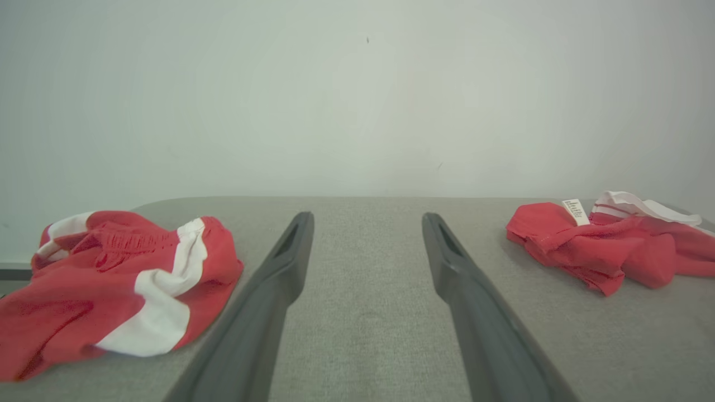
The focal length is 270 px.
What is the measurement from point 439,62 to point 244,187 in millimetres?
489

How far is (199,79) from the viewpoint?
1.656 feet

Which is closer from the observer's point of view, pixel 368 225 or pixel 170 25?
pixel 368 225

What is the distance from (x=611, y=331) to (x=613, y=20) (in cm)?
64.3

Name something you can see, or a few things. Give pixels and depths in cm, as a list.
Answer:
- pale wall (357, 100): 54.4 cm

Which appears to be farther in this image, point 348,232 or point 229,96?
point 229,96

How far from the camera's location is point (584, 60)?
0.539 meters

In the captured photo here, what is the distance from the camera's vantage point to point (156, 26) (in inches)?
18.11

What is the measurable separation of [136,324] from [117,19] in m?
0.565

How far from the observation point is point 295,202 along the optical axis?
0.419 meters

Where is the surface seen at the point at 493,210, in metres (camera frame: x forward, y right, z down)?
(0.424, 0.219, -0.001)

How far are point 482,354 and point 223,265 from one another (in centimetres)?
22.3

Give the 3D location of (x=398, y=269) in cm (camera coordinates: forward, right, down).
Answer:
(28.3, 4.5, 6.2)

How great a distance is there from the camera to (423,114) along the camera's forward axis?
56.6cm

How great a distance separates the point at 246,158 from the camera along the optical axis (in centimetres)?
57.8

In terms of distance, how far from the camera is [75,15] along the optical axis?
1.435 feet

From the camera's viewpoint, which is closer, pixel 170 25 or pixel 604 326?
pixel 604 326

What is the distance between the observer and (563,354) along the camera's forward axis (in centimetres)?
20.9
